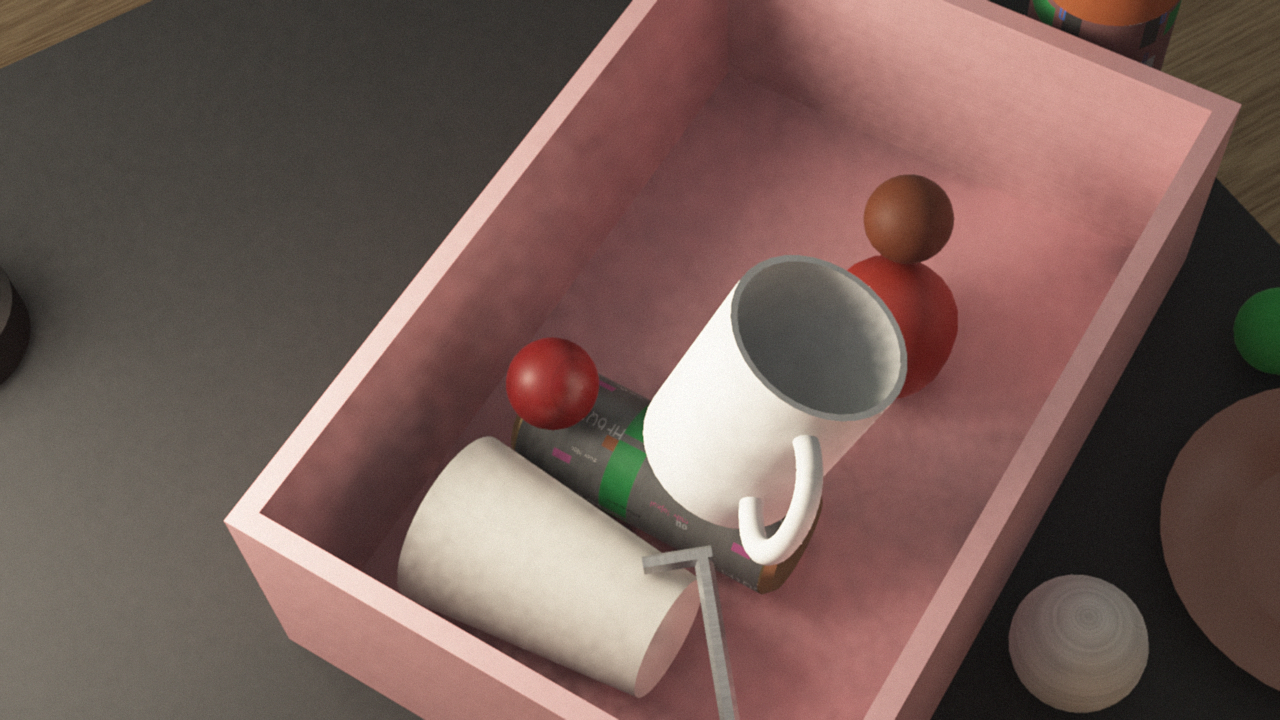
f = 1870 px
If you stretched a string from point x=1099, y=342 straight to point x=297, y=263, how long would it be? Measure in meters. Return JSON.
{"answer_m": 0.401}
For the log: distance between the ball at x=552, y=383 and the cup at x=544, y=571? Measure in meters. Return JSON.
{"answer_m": 0.079}
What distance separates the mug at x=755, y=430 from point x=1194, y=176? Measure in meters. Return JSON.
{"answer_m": 0.227}
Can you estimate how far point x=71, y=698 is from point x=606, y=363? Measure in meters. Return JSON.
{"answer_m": 0.284}
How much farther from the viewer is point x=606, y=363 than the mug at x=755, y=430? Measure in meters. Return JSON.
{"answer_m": 0.175}
